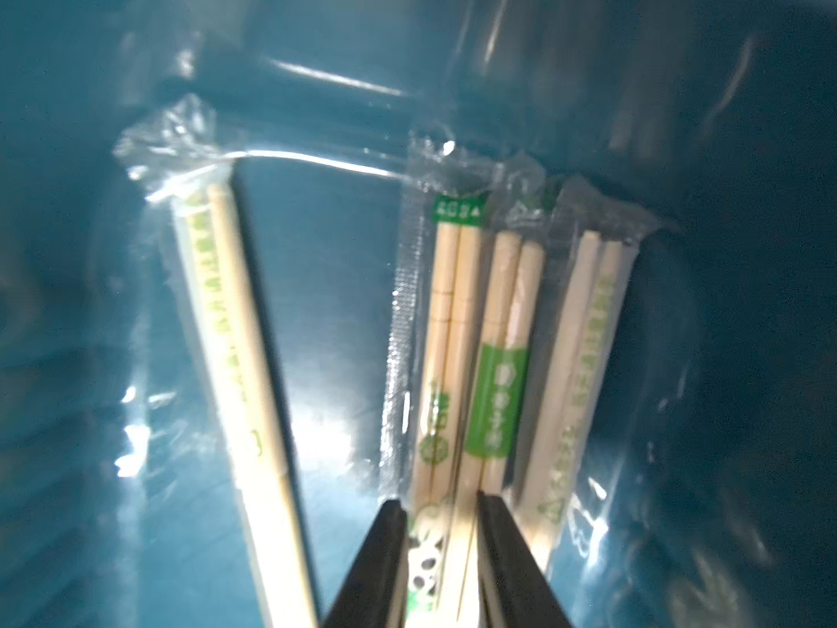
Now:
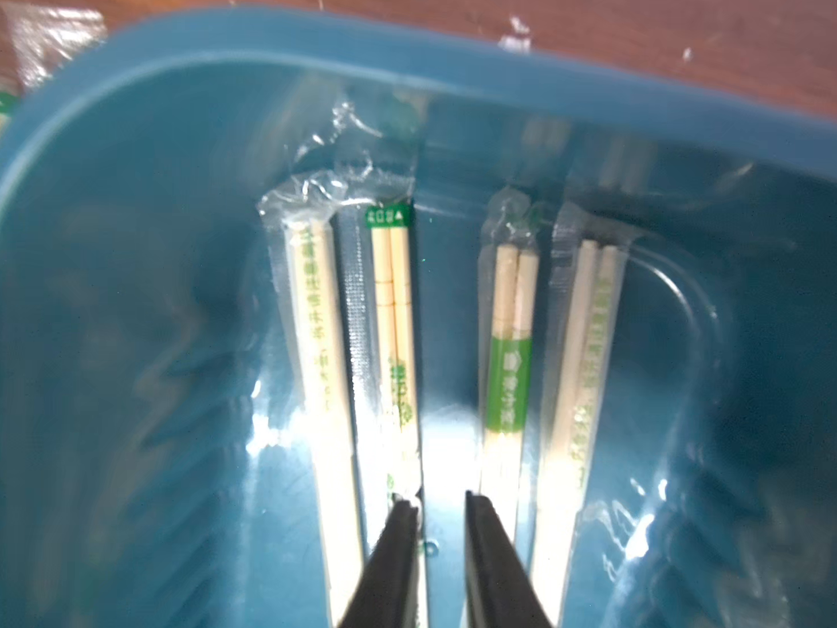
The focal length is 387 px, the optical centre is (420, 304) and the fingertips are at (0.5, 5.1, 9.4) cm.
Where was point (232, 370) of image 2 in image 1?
[89, 369]
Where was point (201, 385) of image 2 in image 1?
[43, 388]
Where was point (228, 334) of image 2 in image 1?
[79, 322]
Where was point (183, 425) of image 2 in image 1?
[18, 438]
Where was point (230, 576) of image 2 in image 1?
[111, 621]
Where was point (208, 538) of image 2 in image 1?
[72, 581]
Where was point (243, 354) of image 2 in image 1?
[103, 348]
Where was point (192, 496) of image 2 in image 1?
[39, 532]
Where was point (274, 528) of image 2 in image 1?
[168, 560]
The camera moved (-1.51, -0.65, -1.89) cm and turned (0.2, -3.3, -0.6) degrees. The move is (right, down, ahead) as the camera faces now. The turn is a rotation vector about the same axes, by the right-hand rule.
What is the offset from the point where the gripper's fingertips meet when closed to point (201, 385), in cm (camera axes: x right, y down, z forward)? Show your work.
Same point in image 1: (43, 388)
Lens distortion: small
With the camera's turn undone = (43, 388) rotated by (-0.2, 3.3, 0.6) degrees = (83, 381)
Parallax in x = 83 - 201 = -118 px
Pixels from centre = 83 - 420 = -337 px
Depth = (focal length * move right - pixels from centre * move ahead) / parallax = (387 * (-1.51) - (-337) * (-1.89)) / (-118) = (-584.37 - 636.93) / (-118) = -1221.3 / (-118) = 10.3 cm
Right of the camera ~ -5.9 cm
Down from the camera ~ 2.0 cm
Offset = (right, down, depth) - fingertips = (-5.9, 2.0, 10.3) - (0.5, 5.1, 9.4) = (-6.4, -3.1, 0.9) cm
Between the fingers? no
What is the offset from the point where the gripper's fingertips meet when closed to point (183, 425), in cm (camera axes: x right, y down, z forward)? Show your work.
Same point in image 1: (18, 438)
Lens distortion: small
With the camera's turn undone = (18, 438) rotated by (-0.2, 3.3, 0.6) degrees = (60, 428)
Parallax in x = 60 - 183 = -123 px
Pixels from centre = 60 - 420 = -360 px
Depth = (focal length * move right - pixels from centre * move ahead) / parallax = (387 * (-1.51) - (-360) * (-1.89)) / (-123) = (-584.37 - 680.4) / (-123) = -1264.77 / (-123) = 10.3 cm
Right of the camera ~ -6.4 cm
Down from the camera ~ 3.0 cm
Offset = (right, down, depth) - fingertips = (-6.4, 3.0, 10.3) - (0.5, 5.1, 9.4) = (-6.9, -2.1, 0.9) cm
Between the fingers? no
